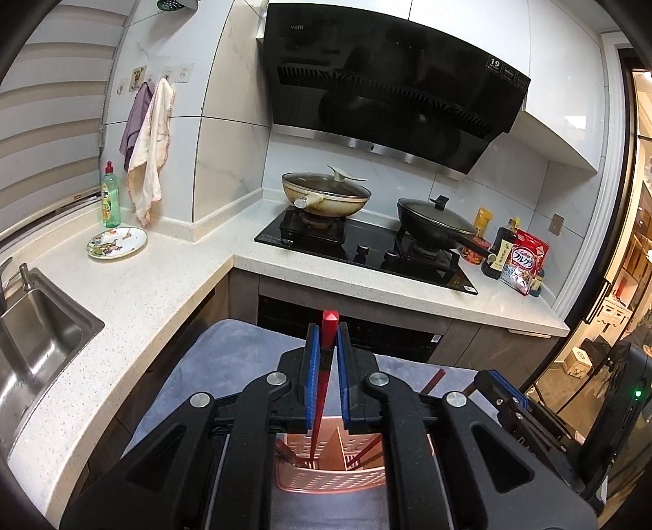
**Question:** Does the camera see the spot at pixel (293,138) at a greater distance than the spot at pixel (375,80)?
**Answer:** Yes

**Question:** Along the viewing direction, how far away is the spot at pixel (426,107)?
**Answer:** 73.7 cm

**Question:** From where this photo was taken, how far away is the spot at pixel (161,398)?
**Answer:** 30.3 cm

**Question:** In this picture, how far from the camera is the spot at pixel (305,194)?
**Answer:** 75.1 cm

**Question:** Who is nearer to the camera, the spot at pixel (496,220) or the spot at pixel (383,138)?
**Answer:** The spot at pixel (383,138)

